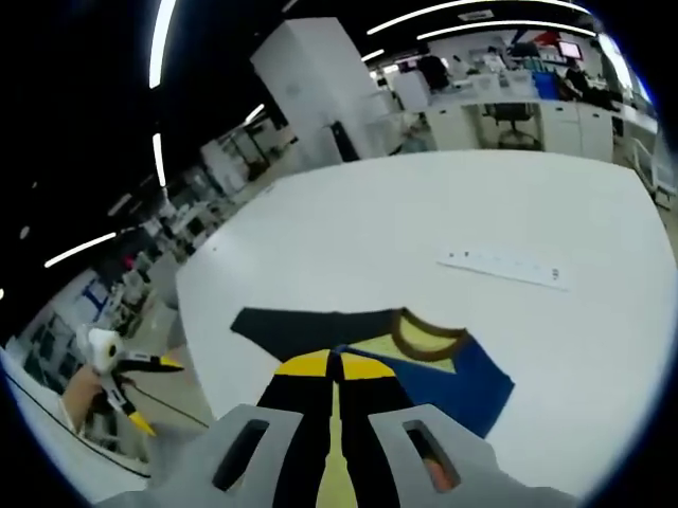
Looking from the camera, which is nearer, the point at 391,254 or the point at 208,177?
the point at 391,254

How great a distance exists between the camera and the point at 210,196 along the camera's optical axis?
4972 mm

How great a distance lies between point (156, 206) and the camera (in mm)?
4048

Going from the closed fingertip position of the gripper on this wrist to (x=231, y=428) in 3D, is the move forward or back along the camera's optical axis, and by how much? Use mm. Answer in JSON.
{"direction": "back", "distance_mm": 84}

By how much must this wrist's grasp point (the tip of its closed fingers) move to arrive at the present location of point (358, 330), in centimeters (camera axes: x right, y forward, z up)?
(3.2, 27.2, -8.5)

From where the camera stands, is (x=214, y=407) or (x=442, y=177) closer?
(x=214, y=407)

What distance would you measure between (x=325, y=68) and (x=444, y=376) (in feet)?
9.96

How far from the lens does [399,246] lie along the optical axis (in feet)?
1.72

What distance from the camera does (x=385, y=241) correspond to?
0.56 metres

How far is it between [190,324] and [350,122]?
8.608 ft

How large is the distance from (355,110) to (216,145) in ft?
13.46

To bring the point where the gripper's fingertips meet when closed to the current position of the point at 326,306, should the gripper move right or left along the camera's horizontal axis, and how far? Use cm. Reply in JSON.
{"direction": "left", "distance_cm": 3.0}

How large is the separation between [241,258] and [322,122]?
242.4 cm

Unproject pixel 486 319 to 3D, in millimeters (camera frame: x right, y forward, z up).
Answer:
(244, 292, -103)

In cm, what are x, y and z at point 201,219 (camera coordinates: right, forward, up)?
(-334.5, 489.8, 88.8)

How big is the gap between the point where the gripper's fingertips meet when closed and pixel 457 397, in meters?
0.23

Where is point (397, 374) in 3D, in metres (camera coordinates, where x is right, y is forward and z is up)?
(0.096, 0.302, -0.183)

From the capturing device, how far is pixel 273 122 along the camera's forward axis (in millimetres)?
3134

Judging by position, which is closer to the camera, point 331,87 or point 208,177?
point 331,87

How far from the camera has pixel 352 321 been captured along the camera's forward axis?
1.388ft

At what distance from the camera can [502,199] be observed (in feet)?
1.49

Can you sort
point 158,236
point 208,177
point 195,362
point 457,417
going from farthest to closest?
point 208,177 → point 158,236 → point 195,362 → point 457,417

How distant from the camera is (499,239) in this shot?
383mm

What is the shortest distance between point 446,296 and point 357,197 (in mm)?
564

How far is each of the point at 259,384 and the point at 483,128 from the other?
324.2cm

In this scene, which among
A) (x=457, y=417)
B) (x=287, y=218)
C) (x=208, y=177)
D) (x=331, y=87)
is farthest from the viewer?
(x=208, y=177)

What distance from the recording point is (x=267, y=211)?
4.163ft
